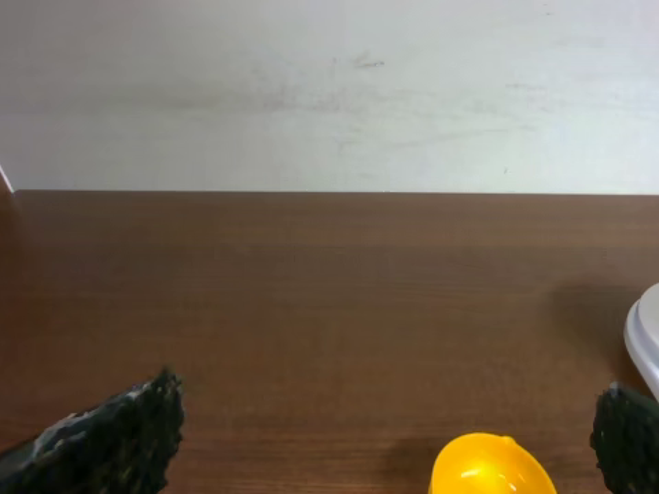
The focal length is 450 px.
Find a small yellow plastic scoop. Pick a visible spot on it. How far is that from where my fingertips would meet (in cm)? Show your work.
Where the fingertips would meet: pixel (391, 405), depth ≈ 9.5 cm
Small yellow plastic scoop: pixel (485, 465), depth ≈ 24.7 cm
Forward = object depth − fingertip depth = 24.7 − 9.5 = 15.2 cm
Right of the fingertips ≈ 5.1 cm
Down from the fingertips ≈ 8.8 cm
Total distance = √(forward² + right² + down²) = √(15.2² + 5.1² + 8.8²) = 18.3 cm
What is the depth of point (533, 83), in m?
0.557
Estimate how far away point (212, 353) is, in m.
0.354
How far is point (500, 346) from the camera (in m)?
0.360
